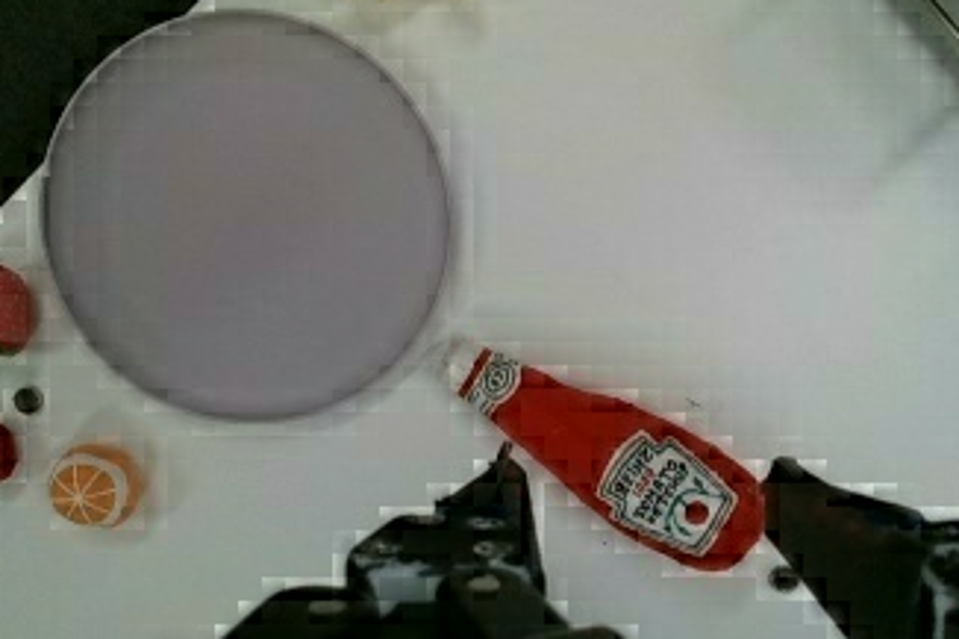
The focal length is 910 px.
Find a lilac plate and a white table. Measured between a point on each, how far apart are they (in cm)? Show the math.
Lilac plate: pixel (248, 210), depth ≈ 54.6 cm
White table: pixel (722, 210), depth ≈ 56.8 cm
Gap in the image plane ≈ 29.1 cm
Depth gap = 56.8 - 54.6 = 2.2 cm
Total distance = √(gap in the image plane² + depth gap²) = √(29.1² + 2.2²) = 29.2 cm
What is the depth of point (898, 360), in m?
0.567
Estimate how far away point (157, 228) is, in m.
0.540
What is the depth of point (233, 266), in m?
0.546
